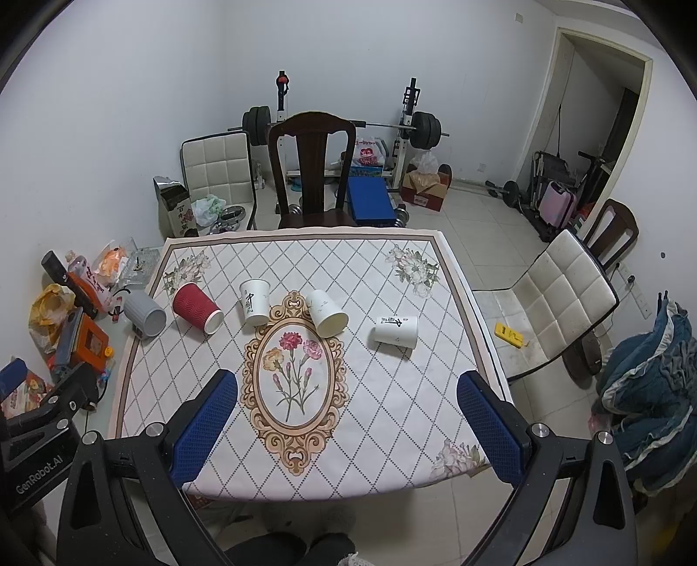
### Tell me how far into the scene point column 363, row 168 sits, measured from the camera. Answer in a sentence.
It's 1972 mm away.

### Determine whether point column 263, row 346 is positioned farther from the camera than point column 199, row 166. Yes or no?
No.

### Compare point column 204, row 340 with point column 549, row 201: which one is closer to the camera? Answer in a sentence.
The closer one is point column 204, row 340.

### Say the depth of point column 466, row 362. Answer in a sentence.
I'd estimate 560 mm.

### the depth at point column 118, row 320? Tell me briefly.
550 mm from the camera.

